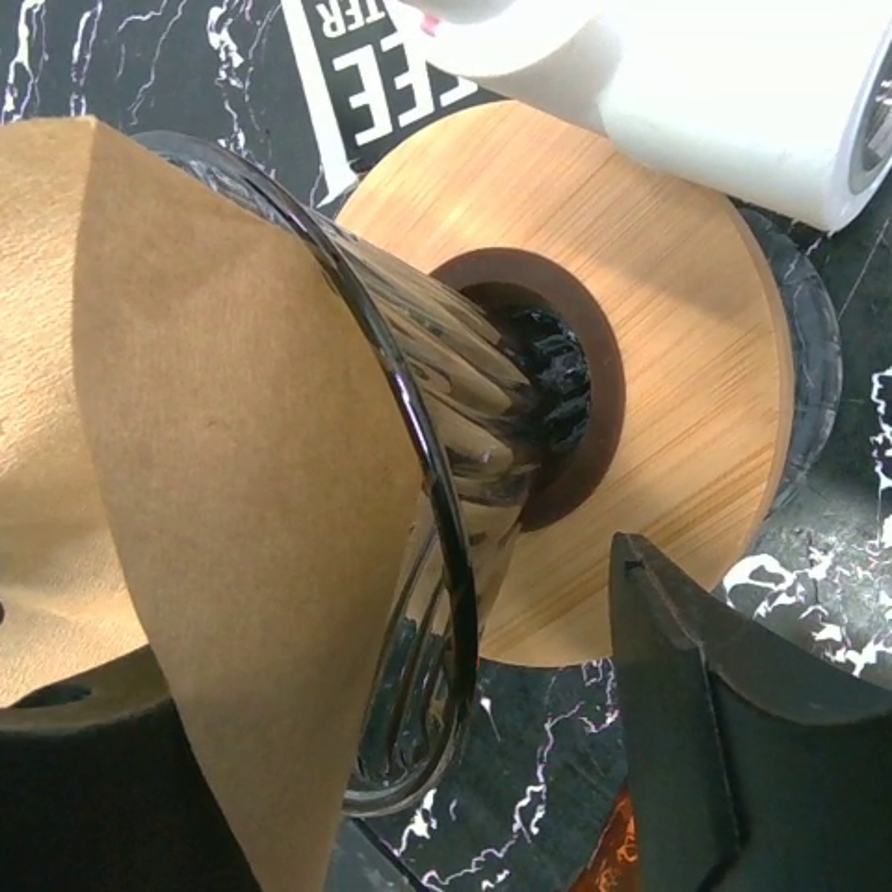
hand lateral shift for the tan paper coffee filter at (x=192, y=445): Left 0.026 m
